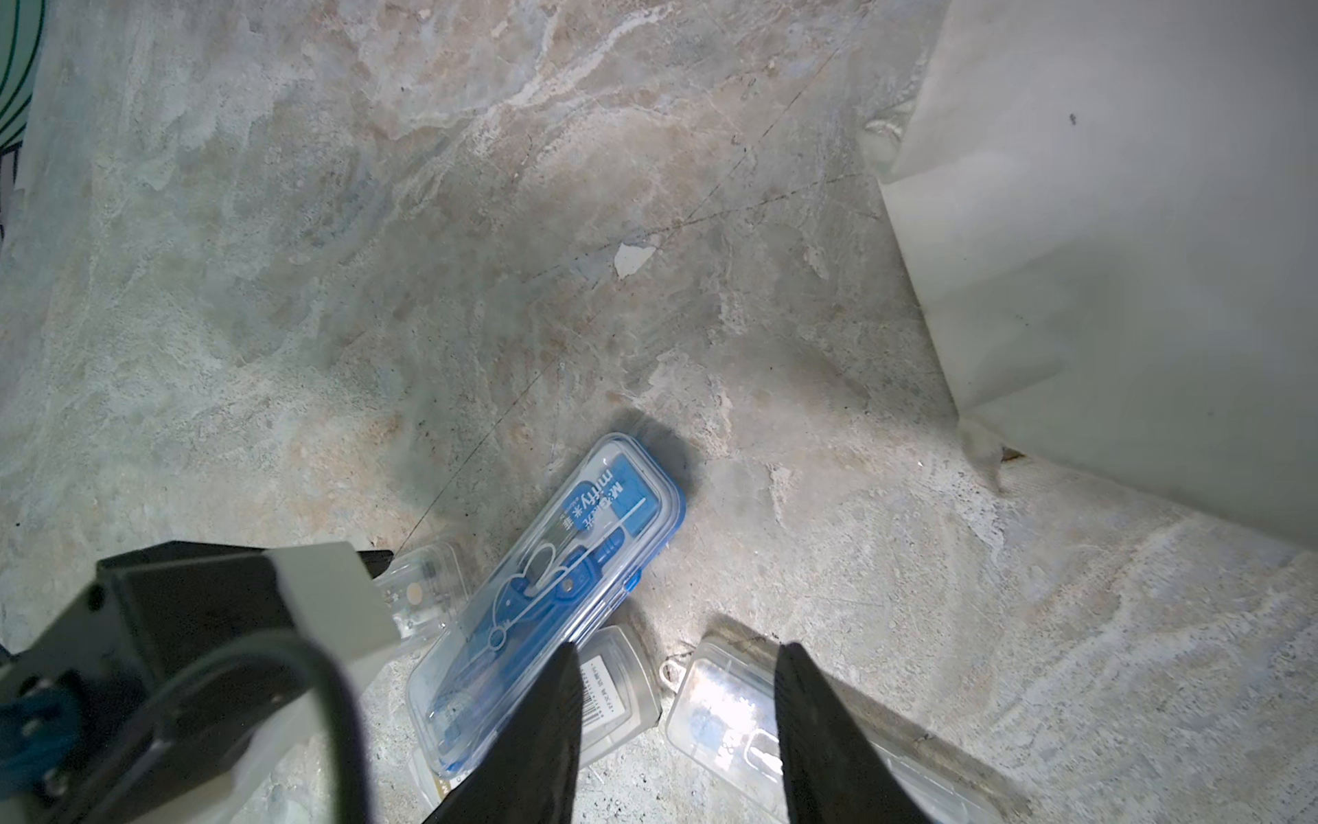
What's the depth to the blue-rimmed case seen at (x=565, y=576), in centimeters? around 20.4 cm
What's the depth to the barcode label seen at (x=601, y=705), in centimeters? around 21.3 cm
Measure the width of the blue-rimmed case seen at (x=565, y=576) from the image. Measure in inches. around 2.1 in
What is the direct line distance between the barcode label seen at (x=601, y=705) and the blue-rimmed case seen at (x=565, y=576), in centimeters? around 6.1 cm
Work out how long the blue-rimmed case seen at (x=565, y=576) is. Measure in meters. around 0.171 m
